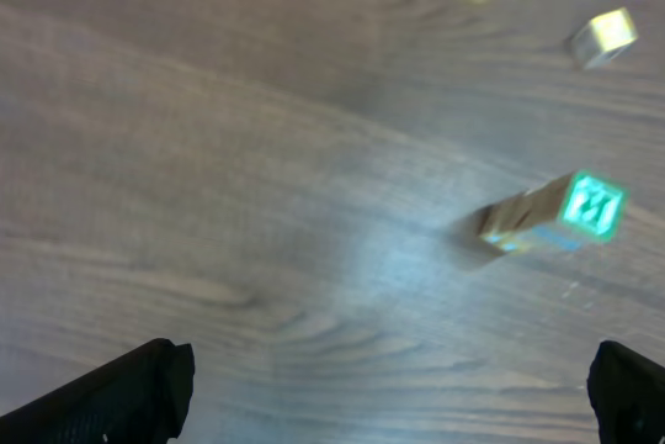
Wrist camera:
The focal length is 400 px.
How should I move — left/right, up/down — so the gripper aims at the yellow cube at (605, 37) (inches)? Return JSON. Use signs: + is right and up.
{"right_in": 7.5, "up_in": 2.6}
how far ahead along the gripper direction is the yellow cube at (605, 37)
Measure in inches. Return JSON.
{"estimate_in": 11.5}
